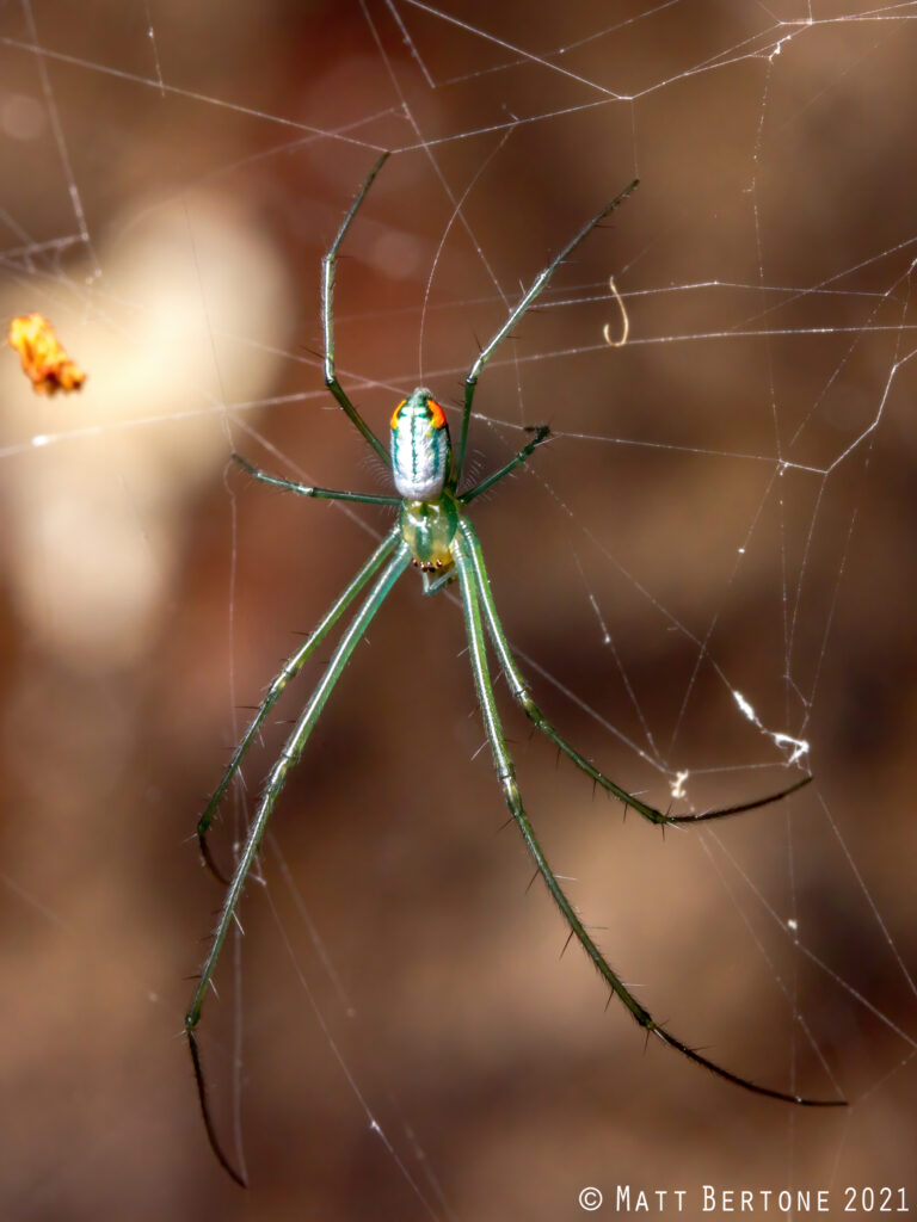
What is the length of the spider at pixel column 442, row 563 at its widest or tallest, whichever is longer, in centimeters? It comes to about 3.0 centimeters.
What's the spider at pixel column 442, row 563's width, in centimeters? Close to 1.6 centimeters.
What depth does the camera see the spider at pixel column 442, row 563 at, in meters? The spider at pixel column 442, row 563 sits about 0.039 meters away.
